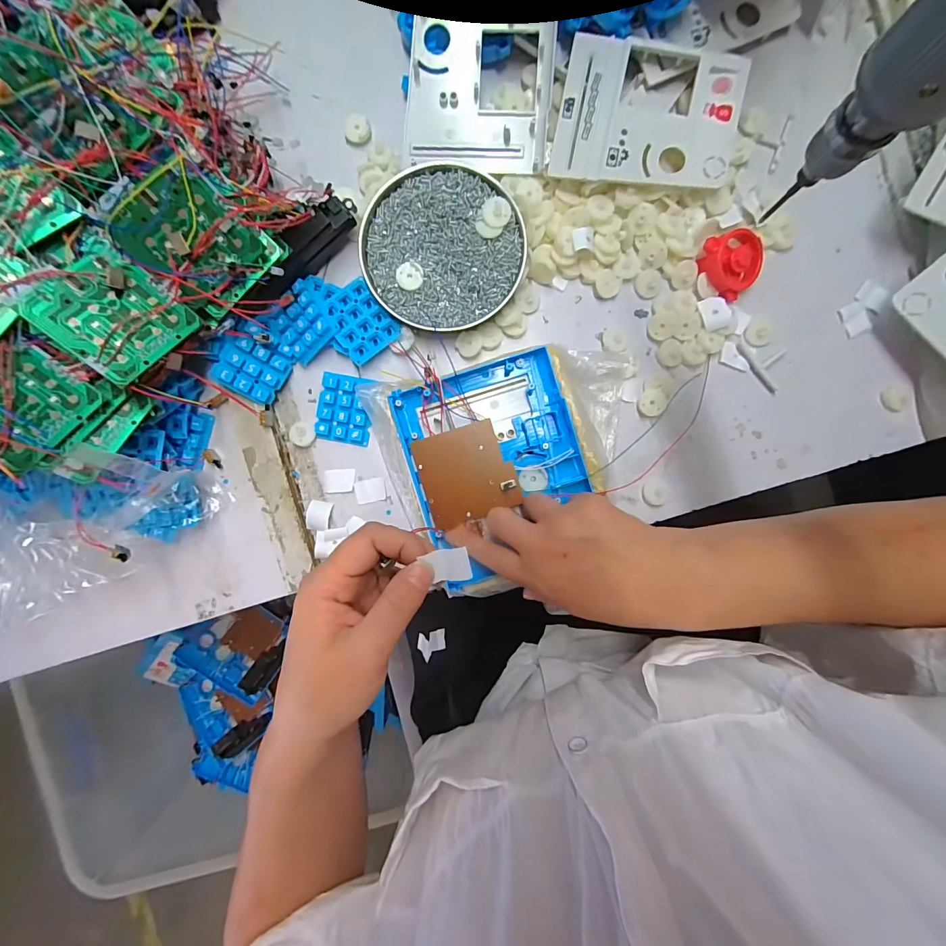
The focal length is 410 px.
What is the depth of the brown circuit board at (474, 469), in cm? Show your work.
Opposite edges: (452, 429), (481, 518)
True size ≈ 7.5 cm
Size in the image = sqrt((481 - 452)^2 + (518 - 429)^2) = 94 px
Distance from the camera = focal length * true size / size in the image = 410 * 7.5 / 94 = 32.7 cm
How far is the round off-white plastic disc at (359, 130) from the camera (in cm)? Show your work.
Opposite edges: (358, 113), (358, 147)
True size ≈ 2.9 cm
Size in the image = 147 - 113 = 34 px
Distance from the camera = focal length * true size / size in the image = 410 * 2.9 / 34 = 35.0 cm
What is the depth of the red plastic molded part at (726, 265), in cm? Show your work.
Opposite edges: (707, 283), (759, 236)
True size ≈ 5.9 cm
Size in the image = sqrt((759 - 707)^2 + (283 - 236)^2) = 70 px
Distance from the camera = focal length * true size / size in the image = 410 * 5.9 / 70 = 34.6 cm
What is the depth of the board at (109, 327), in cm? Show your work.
Opposite edges: (60, 270), (164, 357)
True size ≈ 9.1 cm
Size in the image = sqrt((164 - 60)^2 + (357 - 270)^2) = 136 px
Distance from the camera = focal length * true size / size in the image = 410 * 9.1 / 136 = 27.4 cm
